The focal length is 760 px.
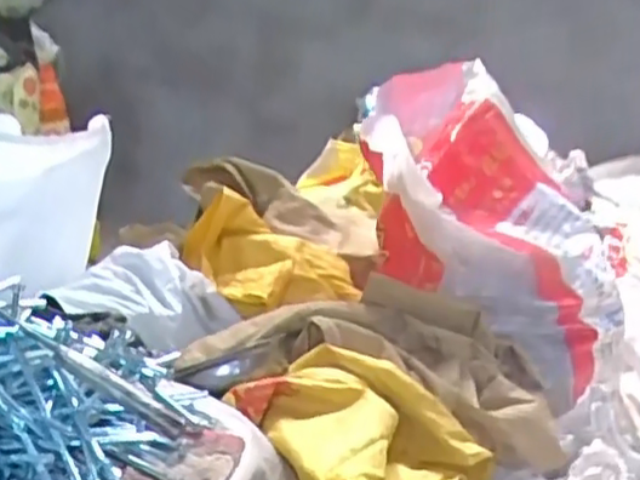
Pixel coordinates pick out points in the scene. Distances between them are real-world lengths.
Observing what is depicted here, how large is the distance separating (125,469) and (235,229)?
52.2 cm

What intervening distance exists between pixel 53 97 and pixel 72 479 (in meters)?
2.037

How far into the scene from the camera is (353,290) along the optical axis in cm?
102.5

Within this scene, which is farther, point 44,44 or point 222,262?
point 44,44

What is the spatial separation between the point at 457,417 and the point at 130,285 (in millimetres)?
478

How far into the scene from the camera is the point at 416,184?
876mm

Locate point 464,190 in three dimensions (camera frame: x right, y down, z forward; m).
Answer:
(0.196, -0.067, 1.041)

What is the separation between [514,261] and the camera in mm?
940

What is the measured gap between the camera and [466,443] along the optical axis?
2.479ft

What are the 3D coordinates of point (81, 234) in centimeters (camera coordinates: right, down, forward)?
(-37.9, -0.9, 119.8)

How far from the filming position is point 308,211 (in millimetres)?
1182

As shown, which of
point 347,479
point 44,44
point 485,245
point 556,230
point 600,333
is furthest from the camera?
point 44,44

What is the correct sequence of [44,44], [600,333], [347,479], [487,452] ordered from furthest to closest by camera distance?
[44,44]
[600,333]
[487,452]
[347,479]

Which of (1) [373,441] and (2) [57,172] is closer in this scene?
(1) [373,441]

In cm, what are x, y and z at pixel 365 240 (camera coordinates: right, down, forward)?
(7.0, 0.1, 117.7)

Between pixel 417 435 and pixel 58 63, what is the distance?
6.028 ft

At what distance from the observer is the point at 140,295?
99.8 centimetres

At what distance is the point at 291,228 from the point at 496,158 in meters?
0.319

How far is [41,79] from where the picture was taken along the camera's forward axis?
227.9cm

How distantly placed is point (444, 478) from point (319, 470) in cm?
15.8

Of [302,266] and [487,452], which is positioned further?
[302,266]

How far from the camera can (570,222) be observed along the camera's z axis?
1.163 meters

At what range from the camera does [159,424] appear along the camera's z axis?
56.1cm
